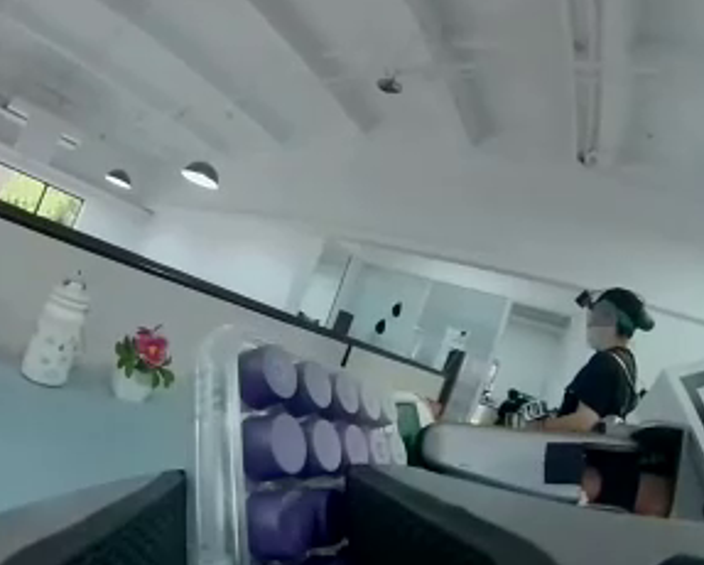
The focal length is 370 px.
[INFO] proximity winner the surface at x=221, y=386 vs the surface at x=334, y=283: the surface at x=221, y=386
[INFO] dist the surface at x=501, y=99 to the calculator at x=275, y=504: 4.08 metres
[INFO] the calculator at x=275, y=504 observed depth: 0.09 metres
[INFO] the surface at x=386, y=146 → the surface at x=428, y=33 length: 1.83 metres
[INFO] sensor-to-surface at x=381, y=13 distance: 2.82 metres
[INFO] farthest of the surface at x=386, y=146 and the surface at x=428, y=33: the surface at x=386, y=146
[INFO] nearer item, the surface at x=501, y=99 vs the surface at x=275, y=431: the surface at x=275, y=431
